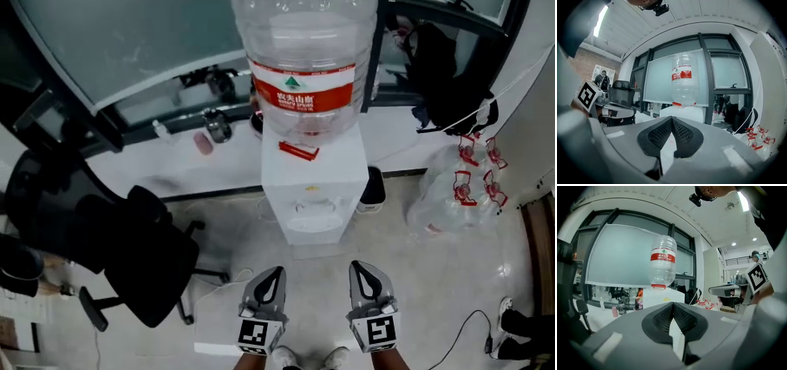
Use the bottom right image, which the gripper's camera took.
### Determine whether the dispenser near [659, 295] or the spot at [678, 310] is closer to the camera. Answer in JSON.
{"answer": "spot at [678, 310]"}

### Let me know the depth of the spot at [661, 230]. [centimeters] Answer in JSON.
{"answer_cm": 114.9}

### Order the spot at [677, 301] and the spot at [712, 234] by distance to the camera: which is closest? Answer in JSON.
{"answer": "spot at [677, 301]"}

